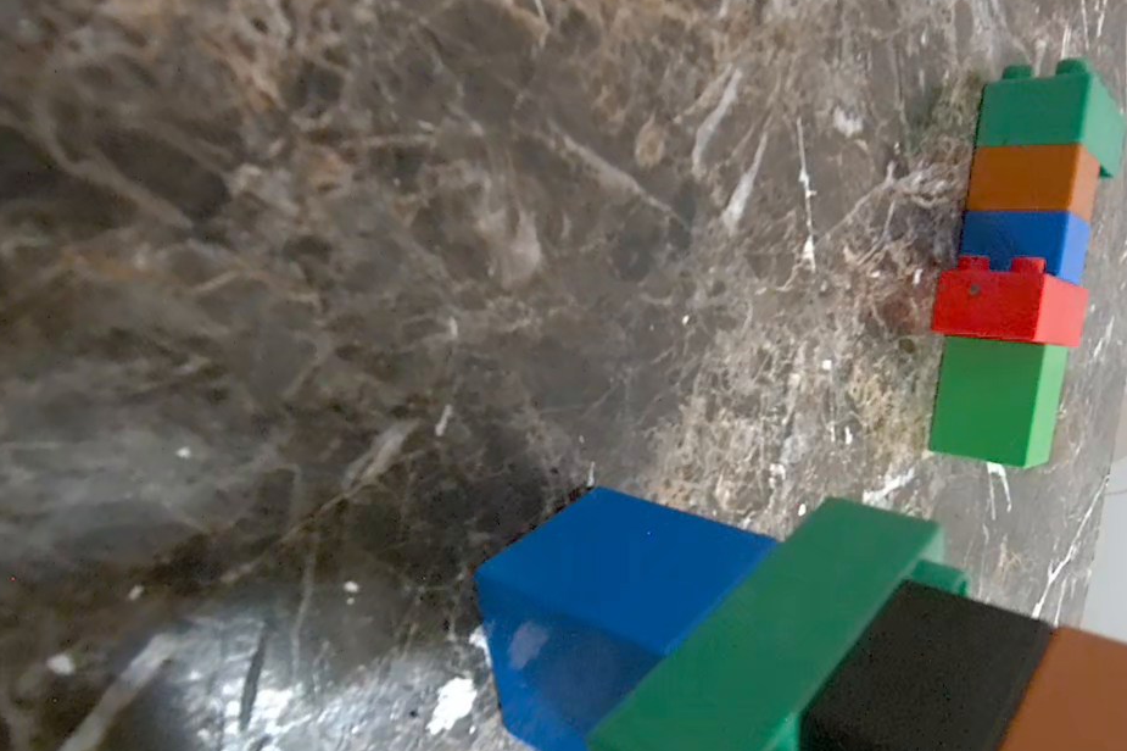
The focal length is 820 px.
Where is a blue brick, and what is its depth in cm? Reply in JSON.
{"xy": [596, 594], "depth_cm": 12.3}
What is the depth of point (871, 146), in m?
0.216
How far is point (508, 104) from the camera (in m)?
0.122
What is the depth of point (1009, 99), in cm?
26.7
